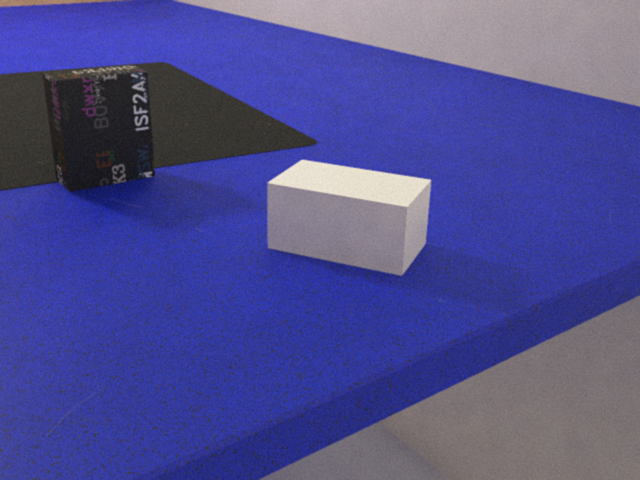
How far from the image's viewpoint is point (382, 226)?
1.390 ft

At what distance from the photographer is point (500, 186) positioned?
57.7 cm

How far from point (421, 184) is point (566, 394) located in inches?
26.84

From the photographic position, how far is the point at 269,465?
1.027 ft

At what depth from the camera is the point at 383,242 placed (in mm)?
427

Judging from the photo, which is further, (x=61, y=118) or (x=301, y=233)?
(x=61, y=118)

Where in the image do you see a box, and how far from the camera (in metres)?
(100,125), 0.536 metres

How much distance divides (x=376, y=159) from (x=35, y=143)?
0.301 m

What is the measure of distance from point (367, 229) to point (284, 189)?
0.056 metres

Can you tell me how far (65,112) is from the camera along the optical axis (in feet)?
1.699

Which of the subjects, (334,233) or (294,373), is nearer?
(294,373)

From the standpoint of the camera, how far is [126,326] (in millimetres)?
371

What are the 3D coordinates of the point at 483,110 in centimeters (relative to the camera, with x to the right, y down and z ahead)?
(17.8, -14.1, 80.0)

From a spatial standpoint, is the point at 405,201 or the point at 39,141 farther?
the point at 39,141

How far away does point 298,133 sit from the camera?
2.289 ft

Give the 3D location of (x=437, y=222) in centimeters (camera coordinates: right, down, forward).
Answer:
(8.1, -1.2, 50.6)

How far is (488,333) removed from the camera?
381 millimetres

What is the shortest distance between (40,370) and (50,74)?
268 millimetres
